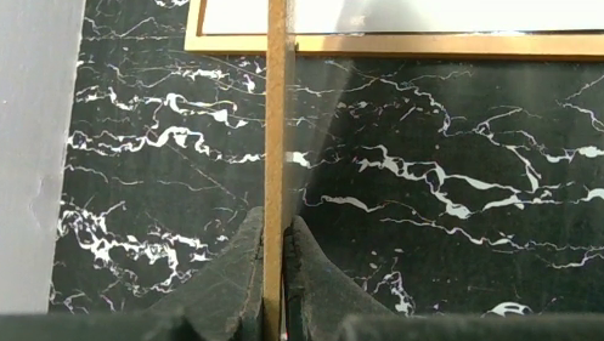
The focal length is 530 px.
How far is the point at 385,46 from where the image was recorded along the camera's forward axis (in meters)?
0.473

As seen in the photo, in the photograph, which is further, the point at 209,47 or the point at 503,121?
the point at 209,47

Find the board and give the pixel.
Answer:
[277,49]

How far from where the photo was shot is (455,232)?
17.86 inches

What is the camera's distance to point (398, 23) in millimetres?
481

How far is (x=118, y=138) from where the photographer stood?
650 mm

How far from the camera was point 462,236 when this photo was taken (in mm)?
451

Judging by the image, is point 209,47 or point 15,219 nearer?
point 209,47

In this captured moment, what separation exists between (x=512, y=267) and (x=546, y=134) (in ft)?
0.364

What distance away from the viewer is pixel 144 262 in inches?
24.33

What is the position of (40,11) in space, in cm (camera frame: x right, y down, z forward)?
(-33.2, -20.2, 65.0)

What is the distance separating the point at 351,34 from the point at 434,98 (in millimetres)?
103

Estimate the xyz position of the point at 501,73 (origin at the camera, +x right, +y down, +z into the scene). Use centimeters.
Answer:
(16.6, -8.1, 44.2)

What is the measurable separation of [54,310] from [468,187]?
0.555 metres

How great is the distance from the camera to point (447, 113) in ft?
1.515

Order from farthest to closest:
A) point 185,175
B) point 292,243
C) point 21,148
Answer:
point 21,148 → point 185,175 → point 292,243

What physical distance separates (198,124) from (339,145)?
0.176m

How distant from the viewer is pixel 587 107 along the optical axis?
0.411 meters
